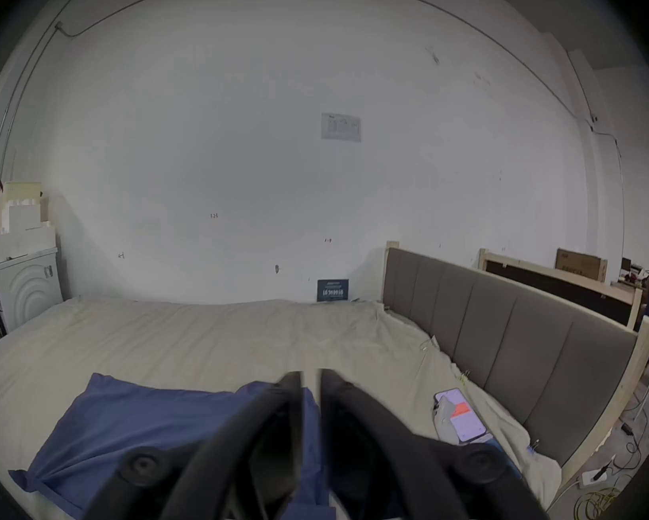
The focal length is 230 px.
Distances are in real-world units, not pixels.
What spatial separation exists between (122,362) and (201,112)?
125.5 cm

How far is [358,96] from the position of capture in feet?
3.642

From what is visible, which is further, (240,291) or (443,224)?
(443,224)

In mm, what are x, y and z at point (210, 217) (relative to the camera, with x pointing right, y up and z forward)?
(-597, 230, 1084)

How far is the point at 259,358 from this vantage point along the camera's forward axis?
639mm

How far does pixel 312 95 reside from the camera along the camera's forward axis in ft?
3.500

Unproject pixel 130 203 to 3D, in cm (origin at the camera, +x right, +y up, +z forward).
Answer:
(-111.9, 35.2, 96.7)

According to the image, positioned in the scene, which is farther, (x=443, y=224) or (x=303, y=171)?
(x=443, y=224)

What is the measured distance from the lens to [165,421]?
0.324m

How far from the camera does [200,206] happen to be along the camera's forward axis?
106.4 cm

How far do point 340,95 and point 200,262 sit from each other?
48.55 inches

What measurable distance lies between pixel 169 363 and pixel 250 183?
91.4 cm

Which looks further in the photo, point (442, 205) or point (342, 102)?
point (442, 205)

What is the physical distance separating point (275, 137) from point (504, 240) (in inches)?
72.61

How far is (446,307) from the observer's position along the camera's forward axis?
0.672 metres

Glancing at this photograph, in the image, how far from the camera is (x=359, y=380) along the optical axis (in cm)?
55.6

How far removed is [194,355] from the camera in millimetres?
601

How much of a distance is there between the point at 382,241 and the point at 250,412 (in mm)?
1280

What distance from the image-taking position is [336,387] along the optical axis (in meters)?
0.082

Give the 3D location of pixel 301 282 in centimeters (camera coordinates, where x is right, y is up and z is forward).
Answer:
(-12.6, -12.2, 123.0)

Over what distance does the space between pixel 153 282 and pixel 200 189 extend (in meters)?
0.602
